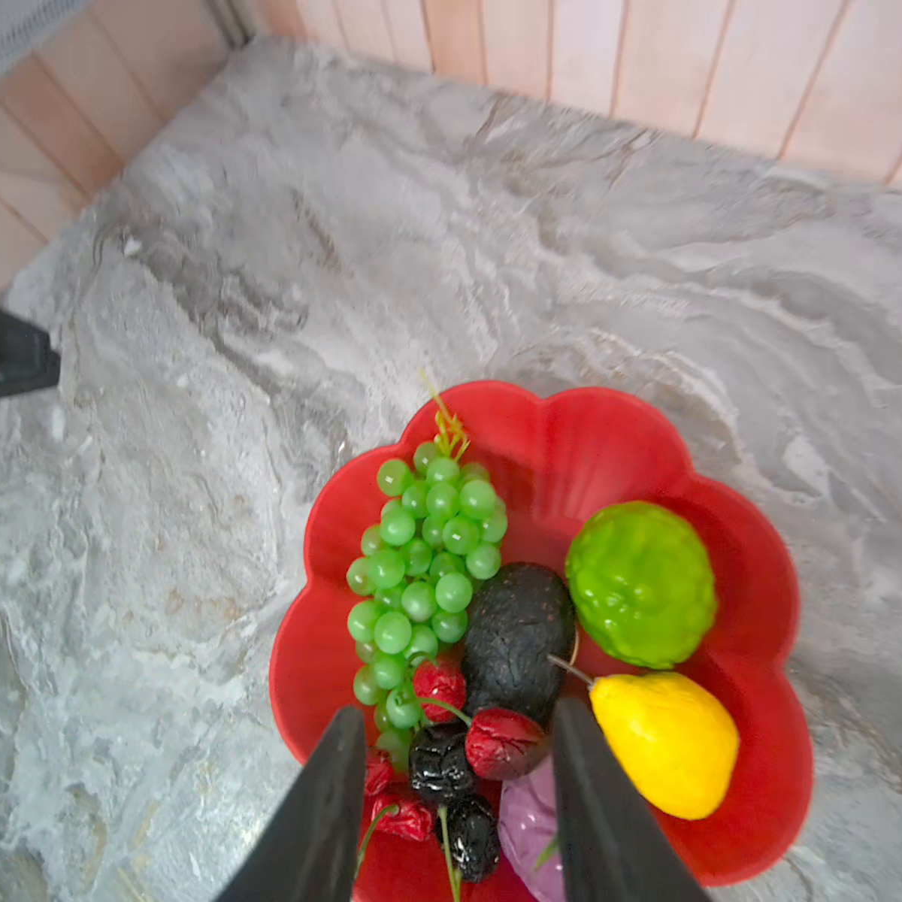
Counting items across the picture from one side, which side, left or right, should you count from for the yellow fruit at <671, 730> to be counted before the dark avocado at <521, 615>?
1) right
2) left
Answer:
1
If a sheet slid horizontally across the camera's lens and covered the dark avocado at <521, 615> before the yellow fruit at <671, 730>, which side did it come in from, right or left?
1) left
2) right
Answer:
1
